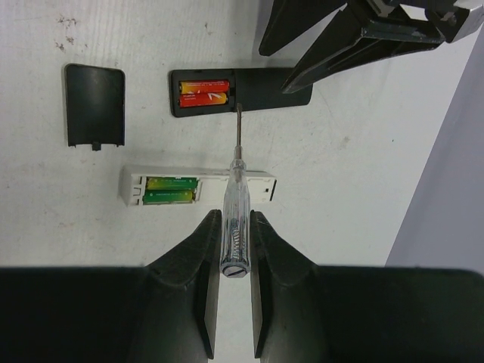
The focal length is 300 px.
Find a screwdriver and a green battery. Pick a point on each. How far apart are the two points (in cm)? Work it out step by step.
Screwdriver: at (234, 256), depth ≈ 12.0 cm
Green battery: at (155, 183), depth ≈ 23.9 cm
Offset in the image plane ≈ 7.2 cm
Depth offset = 23.9 - 12.0 = 11.9 cm
Distance = sqrt(offset in the image plane^2 + depth offset^2) = sqrt(7.2^2 + 11.9^2) = 13.9 cm
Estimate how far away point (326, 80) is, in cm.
33.5
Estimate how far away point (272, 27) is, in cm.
23.0
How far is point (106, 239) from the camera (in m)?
0.255
